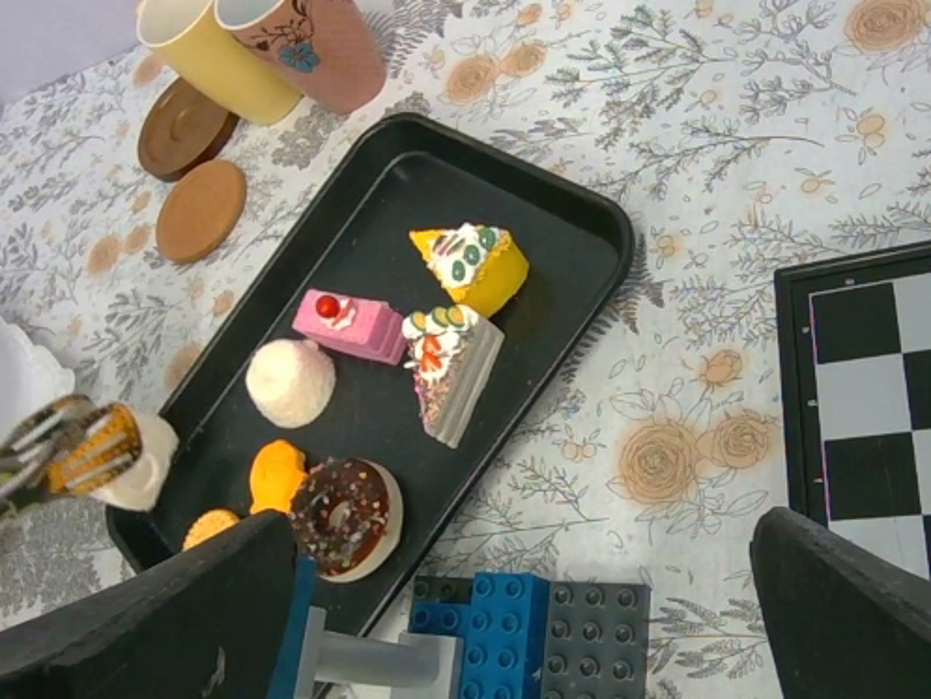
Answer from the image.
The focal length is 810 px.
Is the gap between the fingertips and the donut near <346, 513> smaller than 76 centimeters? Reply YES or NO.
YES

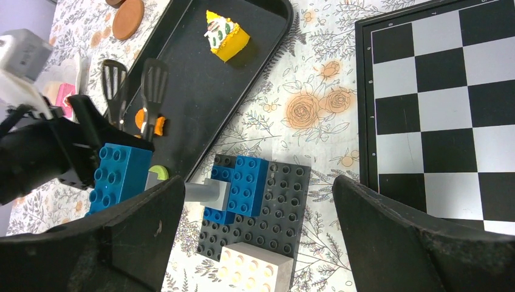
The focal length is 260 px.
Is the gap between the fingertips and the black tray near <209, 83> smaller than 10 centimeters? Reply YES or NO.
NO

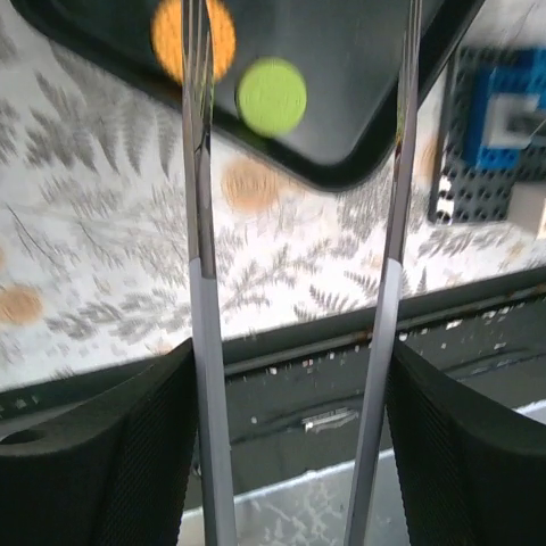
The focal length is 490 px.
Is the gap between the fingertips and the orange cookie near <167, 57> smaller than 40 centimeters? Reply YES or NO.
YES

